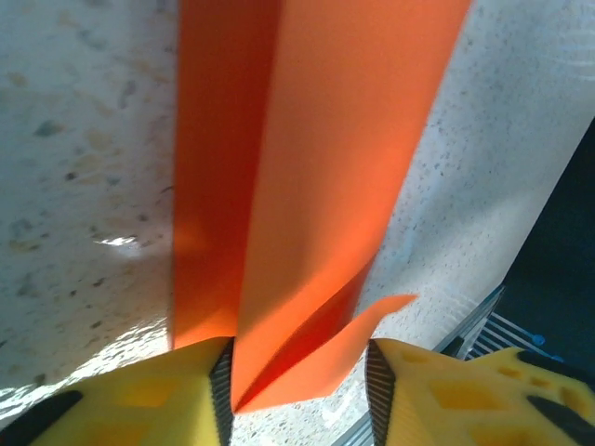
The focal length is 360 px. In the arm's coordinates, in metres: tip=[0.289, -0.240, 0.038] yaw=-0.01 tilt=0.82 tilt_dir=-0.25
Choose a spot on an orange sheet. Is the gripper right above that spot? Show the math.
Orange sheet: at (307, 95)
Going straight down, the gripper lands at: (239, 300)
Error right in the image: about 0.027 m
Error up in the image: about 0.054 m
Image right, in the arm's axes = (cos(yaw), sin(yaw)) = (cos(-0.01), sin(-0.01)) = (1.000, -0.010)
Image up, in the arm's axes = (-sin(yaw), cos(yaw)) = (0.010, 1.000)
Move = error right * image right + error up * image up = 0.027 * (1.000, -0.010) + 0.054 * (0.010, 1.000) = (0.028, 0.054) m
Goal = tip + move = (0.289, -0.240) + (0.028, 0.054) = (0.317, -0.186) m
Distance to move = sqrt(0.028^2 + 0.054^2) = 0.061 m
Lined up (within 0.02 m)? 0.061 >= 0.02, so no
